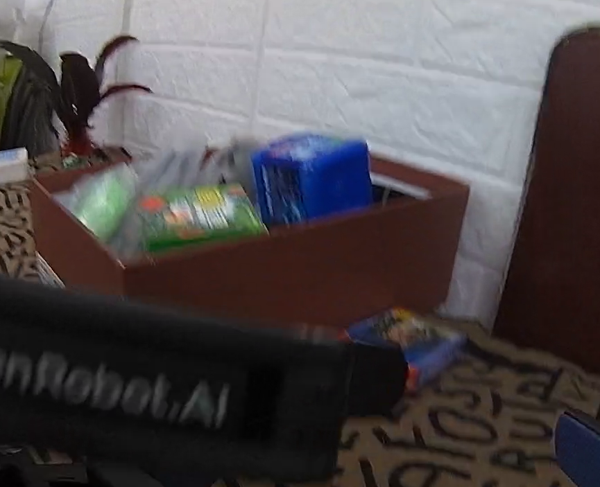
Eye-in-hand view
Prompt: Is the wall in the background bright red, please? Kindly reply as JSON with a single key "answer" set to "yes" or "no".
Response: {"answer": "no"}

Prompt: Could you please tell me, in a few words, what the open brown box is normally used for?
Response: Holding and storing items

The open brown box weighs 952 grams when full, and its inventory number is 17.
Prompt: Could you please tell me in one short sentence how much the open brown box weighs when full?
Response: The open brown box weighs 952 grams when full.

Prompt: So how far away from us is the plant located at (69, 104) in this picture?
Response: The distance between the lens and the plant located at (69, 104) is 0.688 meters.

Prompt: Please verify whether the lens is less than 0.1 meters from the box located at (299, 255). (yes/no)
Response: no

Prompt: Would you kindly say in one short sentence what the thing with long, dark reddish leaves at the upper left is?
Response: It is a plant.

